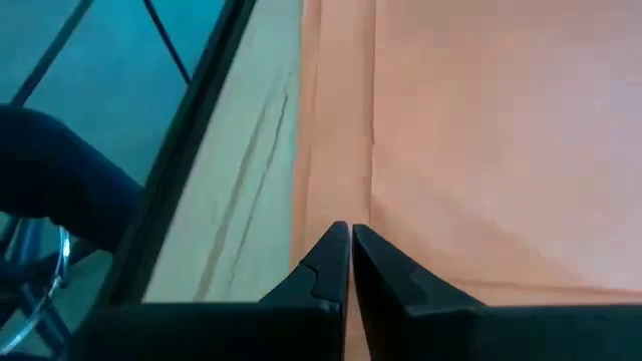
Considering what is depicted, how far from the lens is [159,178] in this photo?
0.475 ft

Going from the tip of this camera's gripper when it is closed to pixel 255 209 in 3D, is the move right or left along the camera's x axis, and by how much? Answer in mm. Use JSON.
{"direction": "left", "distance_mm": 37}

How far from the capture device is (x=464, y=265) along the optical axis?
0.113 m

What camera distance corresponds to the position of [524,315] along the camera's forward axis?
3.5cm

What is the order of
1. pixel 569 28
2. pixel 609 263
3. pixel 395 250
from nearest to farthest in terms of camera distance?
pixel 395 250 < pixel 609 263 < pixel 569 28

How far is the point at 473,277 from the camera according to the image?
111 millimetres

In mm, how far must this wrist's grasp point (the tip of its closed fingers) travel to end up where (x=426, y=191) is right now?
37

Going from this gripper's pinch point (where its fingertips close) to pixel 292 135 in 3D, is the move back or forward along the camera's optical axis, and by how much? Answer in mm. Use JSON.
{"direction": "forward", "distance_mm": 37}

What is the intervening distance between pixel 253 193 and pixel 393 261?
76 millimetres

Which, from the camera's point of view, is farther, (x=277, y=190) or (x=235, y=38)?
(x=235, y=38)

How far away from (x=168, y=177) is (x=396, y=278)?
4.60 inches

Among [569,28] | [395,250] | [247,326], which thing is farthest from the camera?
[569,28]

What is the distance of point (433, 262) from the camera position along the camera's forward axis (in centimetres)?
11.4

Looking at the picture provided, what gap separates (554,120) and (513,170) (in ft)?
0.098

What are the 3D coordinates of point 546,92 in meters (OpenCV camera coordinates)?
(0.095, -0.038, 0.137)

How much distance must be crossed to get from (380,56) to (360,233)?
9.6 centimetres

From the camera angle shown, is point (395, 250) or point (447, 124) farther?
point (447, 124)

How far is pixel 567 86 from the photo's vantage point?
0.137m

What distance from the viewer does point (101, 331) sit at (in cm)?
3.4

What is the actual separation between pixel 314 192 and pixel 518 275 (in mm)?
78

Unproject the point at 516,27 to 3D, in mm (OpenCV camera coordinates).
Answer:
(91, -72, 151)

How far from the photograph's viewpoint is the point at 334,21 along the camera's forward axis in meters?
0.168

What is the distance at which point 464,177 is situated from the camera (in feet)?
0.412

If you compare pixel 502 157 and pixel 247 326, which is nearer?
pixel 247 326

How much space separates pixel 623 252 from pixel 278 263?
0.119 metres

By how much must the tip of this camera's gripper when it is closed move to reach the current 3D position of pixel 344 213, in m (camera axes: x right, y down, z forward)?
(-0.002, -0.007, 0.014)

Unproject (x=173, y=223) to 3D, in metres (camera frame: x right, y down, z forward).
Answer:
(-0.062, 0.017, 0.136)
